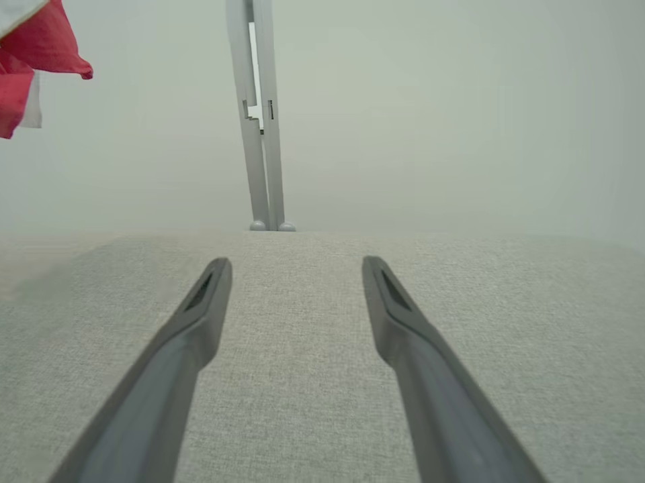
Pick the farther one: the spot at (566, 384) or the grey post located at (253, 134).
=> grey post located at (253, 134)
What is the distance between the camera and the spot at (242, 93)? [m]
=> 0.638
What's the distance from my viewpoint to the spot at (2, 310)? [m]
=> 0.287
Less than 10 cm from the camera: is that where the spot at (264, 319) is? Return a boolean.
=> false
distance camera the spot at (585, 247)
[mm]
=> 421
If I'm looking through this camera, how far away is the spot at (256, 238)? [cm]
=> 42.1
